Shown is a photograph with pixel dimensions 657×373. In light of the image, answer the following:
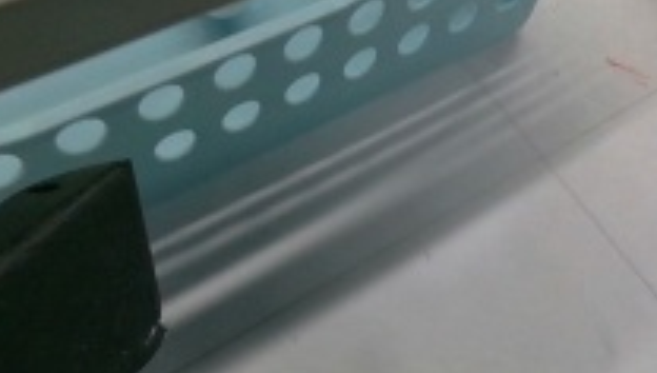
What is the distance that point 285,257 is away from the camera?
16.2 centimetres

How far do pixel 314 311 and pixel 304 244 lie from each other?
0.054ft

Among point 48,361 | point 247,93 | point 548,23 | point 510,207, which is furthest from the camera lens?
point 548,23

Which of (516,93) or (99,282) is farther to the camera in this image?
(516,93)

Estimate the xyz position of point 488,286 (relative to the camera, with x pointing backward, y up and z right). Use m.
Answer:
(-0.158, -0.023, 0.038)

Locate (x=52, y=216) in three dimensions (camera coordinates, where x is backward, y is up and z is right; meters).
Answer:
(-0.075, -0.003, -0.027)

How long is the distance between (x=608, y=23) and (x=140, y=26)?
0.487 feet

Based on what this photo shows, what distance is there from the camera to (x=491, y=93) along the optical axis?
0.185 meters

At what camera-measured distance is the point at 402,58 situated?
17.1 centimetres

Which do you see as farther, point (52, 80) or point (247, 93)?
point (52, 80)

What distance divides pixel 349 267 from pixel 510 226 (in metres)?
0.041

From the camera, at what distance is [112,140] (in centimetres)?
13.6

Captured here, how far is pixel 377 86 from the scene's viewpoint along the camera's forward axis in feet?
0.580

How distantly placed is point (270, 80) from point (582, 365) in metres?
0.093

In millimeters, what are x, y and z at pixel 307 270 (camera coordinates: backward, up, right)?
(-160, -19, -4)

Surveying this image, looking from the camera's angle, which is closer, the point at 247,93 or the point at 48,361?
the point at 48,361

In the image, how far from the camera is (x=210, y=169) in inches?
6.57

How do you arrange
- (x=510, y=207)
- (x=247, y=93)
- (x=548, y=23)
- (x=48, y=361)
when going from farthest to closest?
1. (x=548, y=23)
2. (x=510, y=207)
3. (x=247, y=93)
4. (x=48, y=361)

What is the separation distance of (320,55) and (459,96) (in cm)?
5.1

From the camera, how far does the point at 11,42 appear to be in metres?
0.091

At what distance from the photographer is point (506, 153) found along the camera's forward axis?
17.6cm

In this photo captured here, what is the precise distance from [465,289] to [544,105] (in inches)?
2.34

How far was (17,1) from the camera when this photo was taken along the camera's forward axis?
0.286 ft
